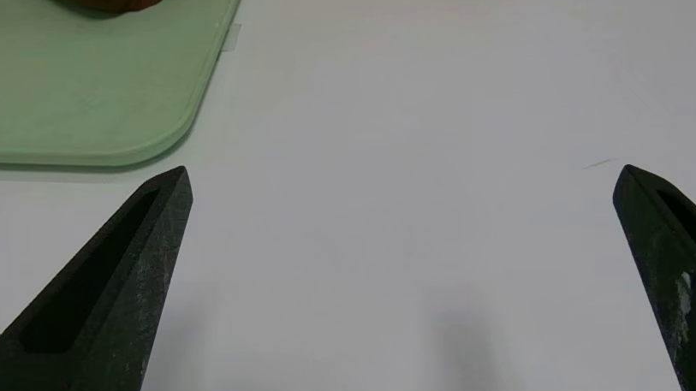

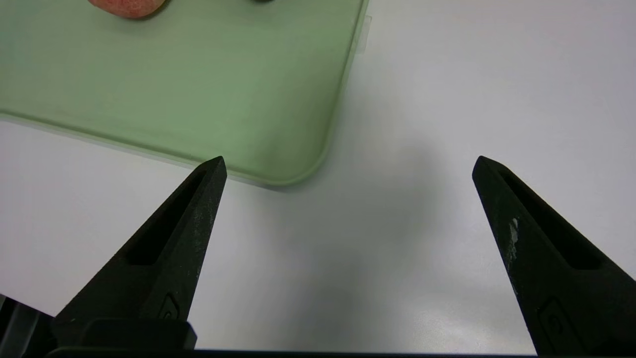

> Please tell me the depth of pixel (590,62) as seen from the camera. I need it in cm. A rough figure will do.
approximately 20 cm
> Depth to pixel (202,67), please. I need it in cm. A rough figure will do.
approximately 26 cm
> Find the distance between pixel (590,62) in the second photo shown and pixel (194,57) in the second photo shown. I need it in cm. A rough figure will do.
approximately 28 cm
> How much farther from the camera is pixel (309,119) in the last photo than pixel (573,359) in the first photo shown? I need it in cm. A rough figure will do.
4 cm
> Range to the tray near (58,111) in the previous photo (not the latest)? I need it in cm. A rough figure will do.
approximately 29 cm
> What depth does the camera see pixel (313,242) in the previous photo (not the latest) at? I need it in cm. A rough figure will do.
approximately 23 cm
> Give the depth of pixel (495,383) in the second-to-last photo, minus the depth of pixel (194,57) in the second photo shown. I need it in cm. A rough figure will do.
-7 cm
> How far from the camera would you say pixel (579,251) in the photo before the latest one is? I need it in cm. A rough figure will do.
approximately 23 cm
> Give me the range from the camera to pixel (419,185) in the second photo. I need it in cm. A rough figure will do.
approximately 21 cm
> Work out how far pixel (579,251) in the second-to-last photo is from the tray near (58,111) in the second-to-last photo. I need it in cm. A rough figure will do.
approximately 26 cm
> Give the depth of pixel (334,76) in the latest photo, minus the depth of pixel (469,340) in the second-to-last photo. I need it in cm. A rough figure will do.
3 cm
